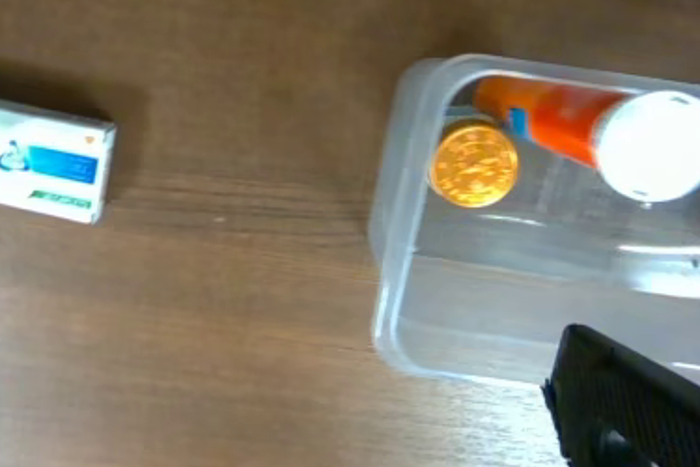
How far away along the pointing direction is the gold lid from the gripper fingertips in millimetres? Leave out the unit. 168
Is the container located at column 544, row 260 still farther away than 410 millimetres along the line the tool tip is pointing? Write 1 for yes and 0 for no. 0
If I wanted my jaws lined up with the gold lid, how far would I slide sideways in millimetres? right 93
Should the TCP slide left or right to align with the container located at column 544, row 260? right
